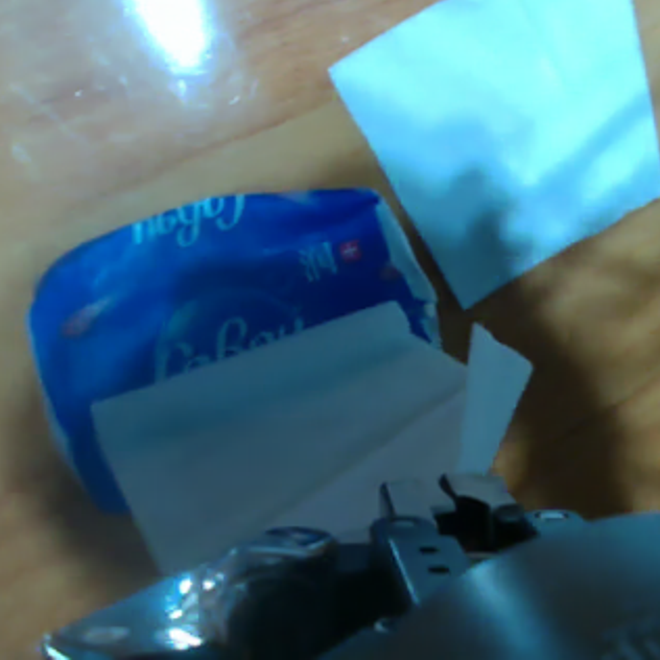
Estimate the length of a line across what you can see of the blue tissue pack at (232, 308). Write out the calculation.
Actual size ≈ 14.4 cm
Opposite edges: (46, 407), (395, 222)
Size in the image = sqrt((395 - 46)^2 + (407 - 222)^2) = 395 px
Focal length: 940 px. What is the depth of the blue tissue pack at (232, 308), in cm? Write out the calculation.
Depth = focal length * actual size / size in the image = 940 * 14.4 / 395 = 34.3 cm
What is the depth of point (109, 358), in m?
0.343
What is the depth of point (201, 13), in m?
0.365
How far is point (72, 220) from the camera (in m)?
0.374
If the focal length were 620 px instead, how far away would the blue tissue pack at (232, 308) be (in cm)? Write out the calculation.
Depth = focal length * actual size / size in the image = 620 * 14.4 / 395 = 22.6 cm
